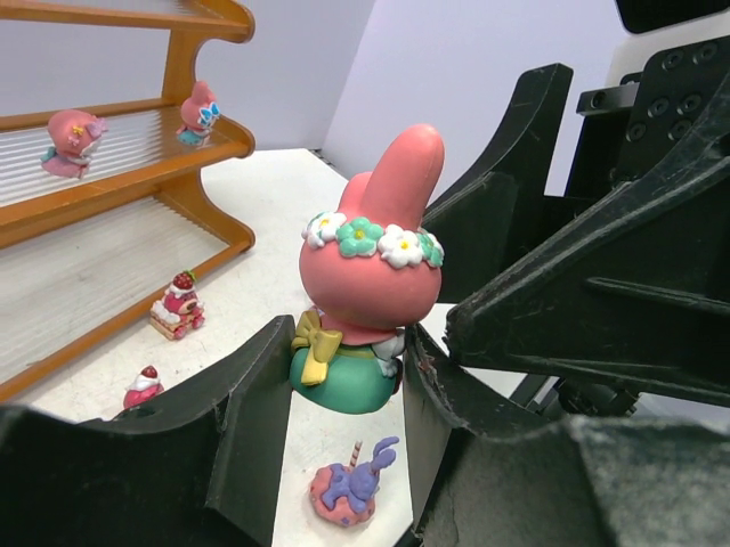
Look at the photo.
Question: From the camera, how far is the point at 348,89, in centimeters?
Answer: about 105.4 cm

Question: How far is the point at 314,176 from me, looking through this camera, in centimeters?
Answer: about 97.8 cm

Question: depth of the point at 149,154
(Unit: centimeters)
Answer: about 50.0 cm

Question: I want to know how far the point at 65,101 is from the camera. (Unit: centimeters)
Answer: about 66.1 cm

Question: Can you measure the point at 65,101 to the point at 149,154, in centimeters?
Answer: about 28.8 cm

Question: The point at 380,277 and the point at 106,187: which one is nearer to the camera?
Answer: the point at 380,277

